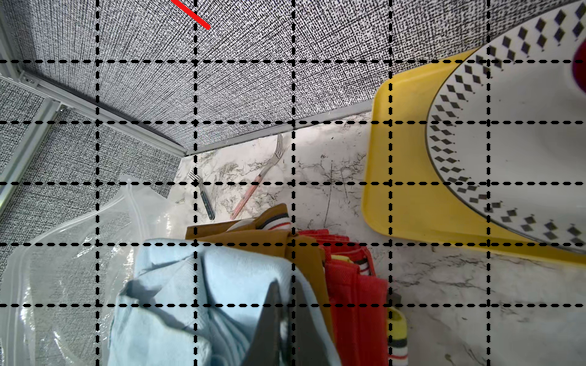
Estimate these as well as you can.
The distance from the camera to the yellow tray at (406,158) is 268mm.
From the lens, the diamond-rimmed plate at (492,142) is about 209mm away.
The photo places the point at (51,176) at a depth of 633mm.
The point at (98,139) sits 712mm from the camera.
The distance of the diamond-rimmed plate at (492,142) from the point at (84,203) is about 1013mm.
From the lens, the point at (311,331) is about 67mm away.
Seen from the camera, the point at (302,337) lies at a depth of 65mm.
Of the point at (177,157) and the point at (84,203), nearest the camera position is the point at (84,203).
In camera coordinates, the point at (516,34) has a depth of 186mm.
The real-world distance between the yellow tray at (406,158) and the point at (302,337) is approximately 264mm.
